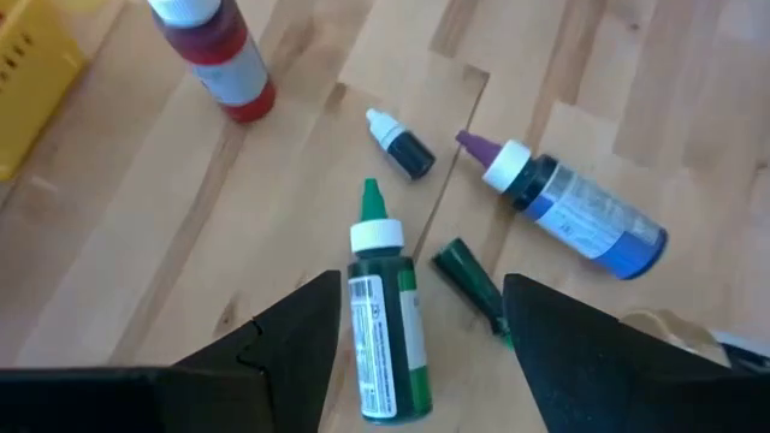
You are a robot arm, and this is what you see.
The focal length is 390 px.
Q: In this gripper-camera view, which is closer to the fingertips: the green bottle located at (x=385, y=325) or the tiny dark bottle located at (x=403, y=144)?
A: the green bottle
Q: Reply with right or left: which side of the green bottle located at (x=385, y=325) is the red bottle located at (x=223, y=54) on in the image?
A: left
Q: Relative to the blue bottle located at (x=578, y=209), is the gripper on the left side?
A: yes
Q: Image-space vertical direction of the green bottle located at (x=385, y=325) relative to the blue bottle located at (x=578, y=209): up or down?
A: down
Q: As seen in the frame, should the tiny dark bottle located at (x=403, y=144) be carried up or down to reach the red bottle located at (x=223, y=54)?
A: up
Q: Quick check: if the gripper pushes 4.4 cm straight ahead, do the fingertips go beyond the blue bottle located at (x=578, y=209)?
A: no
